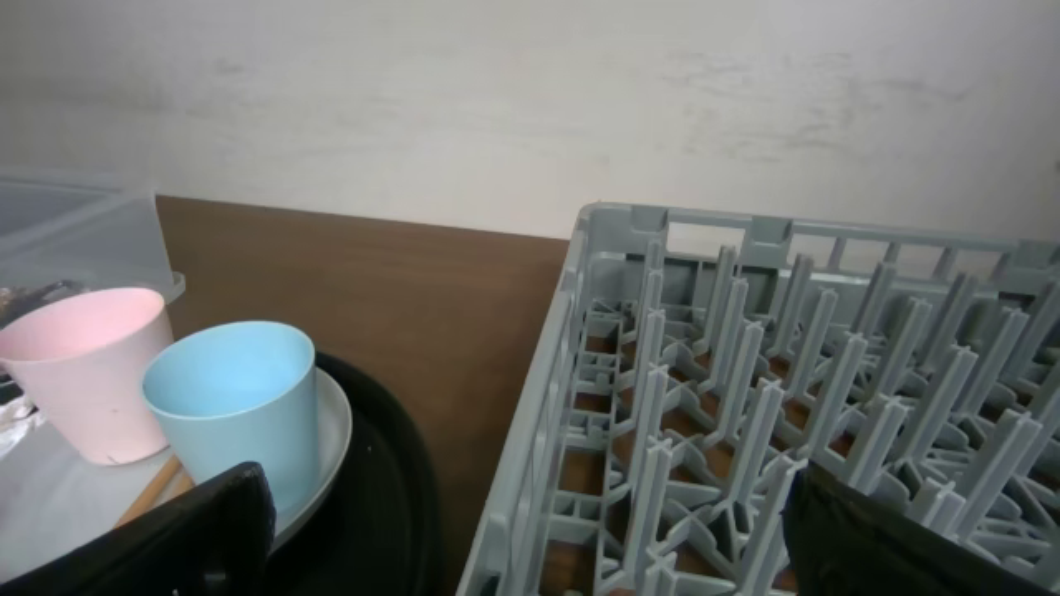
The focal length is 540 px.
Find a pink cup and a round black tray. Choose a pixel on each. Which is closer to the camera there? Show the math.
Pink cup: at (83, 328), depth ≈ 31.3 cm
Round black tray: at (366, 547), depth ≈ 27.1 cm
Depths: 27.1 < 31.3
Closer: round black tray
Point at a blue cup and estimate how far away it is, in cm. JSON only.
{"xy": [229, 381], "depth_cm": 28.9}
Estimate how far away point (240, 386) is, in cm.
29.2
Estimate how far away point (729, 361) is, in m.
0.374
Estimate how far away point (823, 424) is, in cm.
32.0
